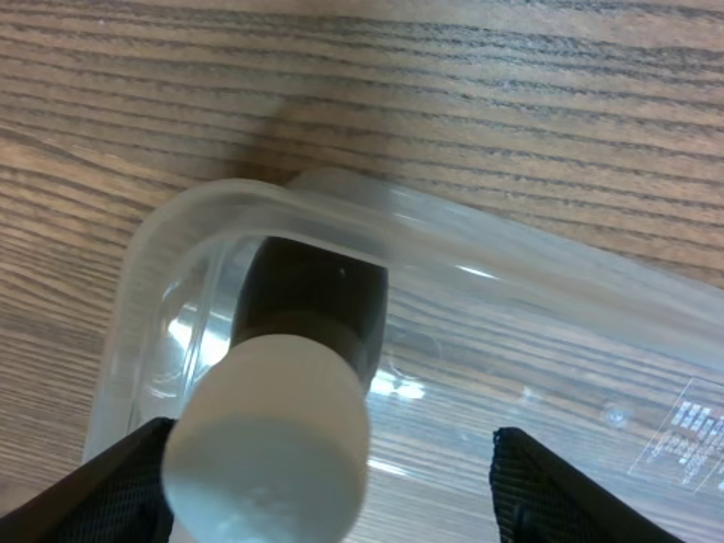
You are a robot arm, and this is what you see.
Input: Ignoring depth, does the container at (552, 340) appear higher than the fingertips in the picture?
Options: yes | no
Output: yes
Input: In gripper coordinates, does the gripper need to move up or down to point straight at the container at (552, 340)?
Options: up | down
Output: down
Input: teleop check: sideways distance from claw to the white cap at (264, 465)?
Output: 9 mm to the left
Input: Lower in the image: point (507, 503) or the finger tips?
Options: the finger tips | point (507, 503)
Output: point (507, 503)
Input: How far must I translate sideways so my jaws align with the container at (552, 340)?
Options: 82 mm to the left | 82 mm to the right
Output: 82 mm to the right
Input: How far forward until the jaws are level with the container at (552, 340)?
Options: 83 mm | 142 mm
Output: 83 mm
